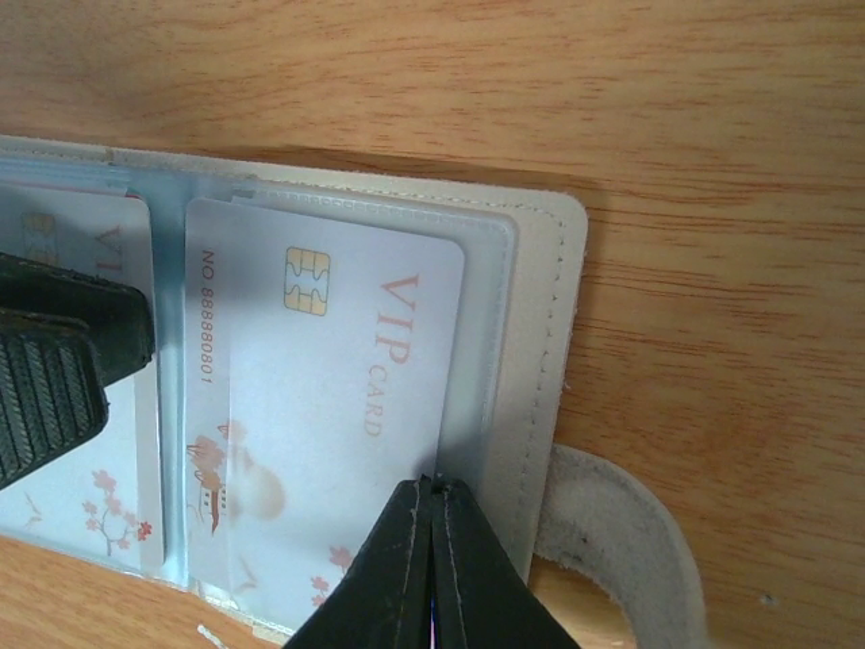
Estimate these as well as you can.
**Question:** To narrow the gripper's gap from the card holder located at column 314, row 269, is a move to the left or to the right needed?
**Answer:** left

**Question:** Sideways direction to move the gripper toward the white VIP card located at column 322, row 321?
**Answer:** left

